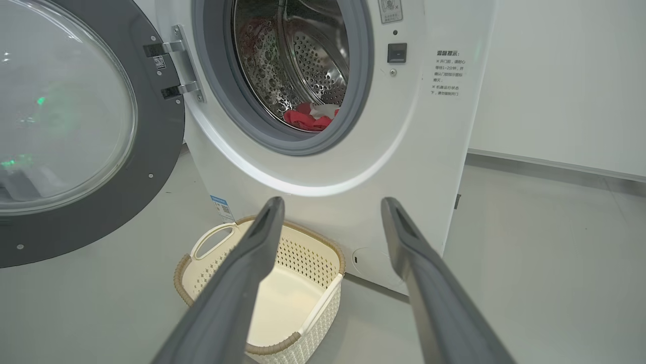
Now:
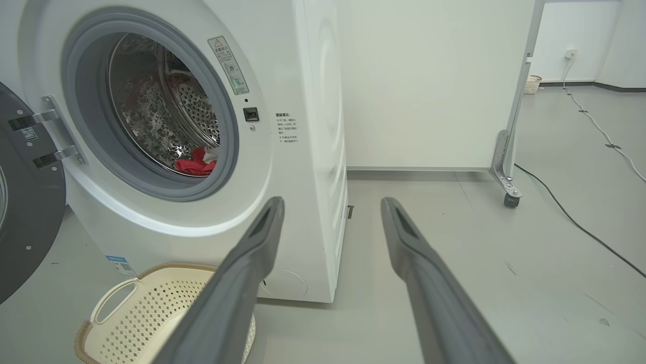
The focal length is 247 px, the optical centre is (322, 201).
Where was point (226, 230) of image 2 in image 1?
[328, 195]
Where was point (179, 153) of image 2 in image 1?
[286, 107]
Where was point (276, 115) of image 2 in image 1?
[438, 53]
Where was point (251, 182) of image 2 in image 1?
[372, 144]
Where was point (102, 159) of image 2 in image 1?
[220, 99]
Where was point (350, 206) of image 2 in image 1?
[458, 195]
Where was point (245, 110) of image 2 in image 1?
[390, 47]
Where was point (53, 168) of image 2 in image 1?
[177, 101]
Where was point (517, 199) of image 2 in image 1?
out of view
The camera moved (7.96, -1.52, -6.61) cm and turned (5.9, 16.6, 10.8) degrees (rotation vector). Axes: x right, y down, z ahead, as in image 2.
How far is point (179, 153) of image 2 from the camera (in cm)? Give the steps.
Match in image 1: (286, 107)
Lens distortion: small
With the camera's turn undone = (286, 107) rotated by (-5.9, -16.6, -10.8) degrees = (194, 143)
Disparity in x = 194 - 179 = 15 px
Pixels from centre = 194 - 322 = -128 px
Depth = (focal length * move right - pixels from centre * move ahead) / disparity = (247 * 7.96 - (-128) * (-6.61)) / 15 = (1966.12 - 846.08) / 15 = 1120.04 / 15 = 74.7 cm
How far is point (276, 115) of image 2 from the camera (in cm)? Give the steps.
Match in image 1: (438, 53)
Lens distortion: small
With the camera's turn undone = (438, 53) rotated by (-5.9, -16.6, -10.8) degrees = (333, 84)
Disparity in x = 333 - 276 = 57 px
Pixels from centre = 333 - 322 = 11 px
Depth = (focal length * move right - pixels from centre * move ahead) / disparity = (247 * 7.96 - 11 * (-6.61)) / 57 = (1966.12 - (-72.71)) / 57 = 2038.83 / 57 = 35.8 cm
